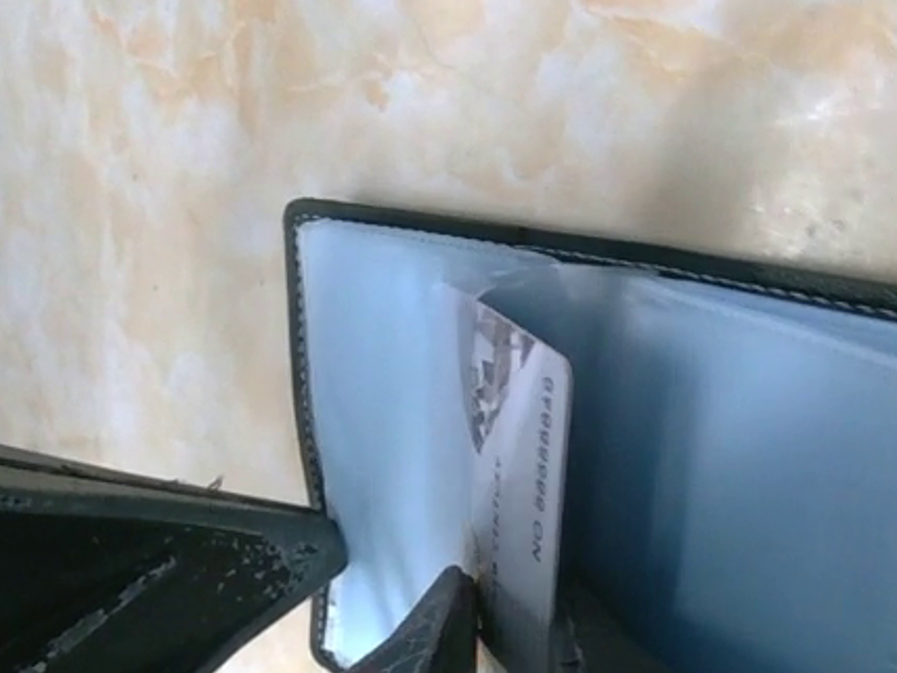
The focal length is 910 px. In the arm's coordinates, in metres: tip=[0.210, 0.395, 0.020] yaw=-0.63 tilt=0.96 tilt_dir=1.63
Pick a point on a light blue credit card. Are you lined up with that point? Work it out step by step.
Light blue credit card: at (518, 474)
Where the gripper would land if lowered vertically: (555, 570)
Gap right in the picture ≈ 0.010 m, ignoring height (the point only appears left of the landing spot because of the viewpoint)
Gap up in the picture ≈ 0.021 m
Picture right, in the arm's axes = (cos(yaw), sin(yaw)) = (cos(-0.63), sin(-0.63)) = (0.808, -0.589)
Picture up, in the arm's axes = (-sin(yaw), cos(yaw)) = (0.589, 0.808)
Move = gap right × picture right + gap up × picture up = 0.010 × (0.808, -0.589) + 0.021 × (0.589, 0.808) = (0.020, 0.011) m
New position = tip + move = (0.210, 0.395) + (0.020, 0.011) = (0.230, 0.406) m
Length of the move = √(0.020² + 0.011²) = 0.023 m
Lined up (within 0.02 m)? 0.023 ≥ 0.02, so no
